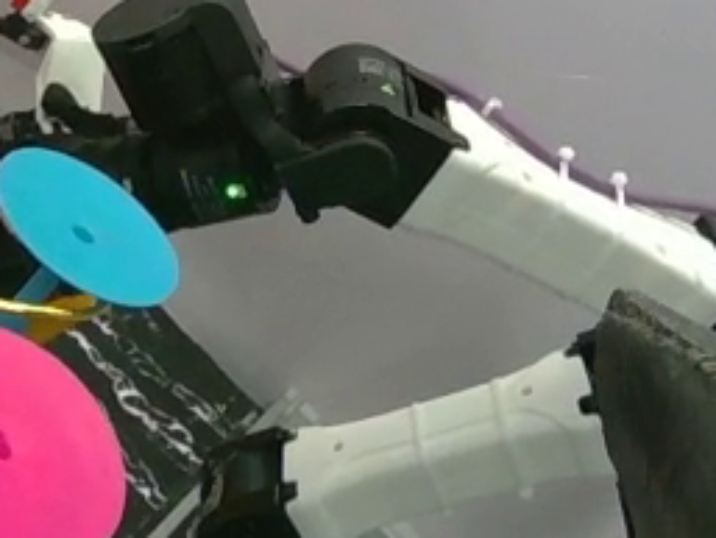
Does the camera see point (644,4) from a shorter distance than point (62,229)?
nope
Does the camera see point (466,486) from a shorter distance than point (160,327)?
yep
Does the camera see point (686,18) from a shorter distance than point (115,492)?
nope
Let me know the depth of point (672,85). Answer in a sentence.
The distance between the lens and point (672,85) is 81.3 cm.
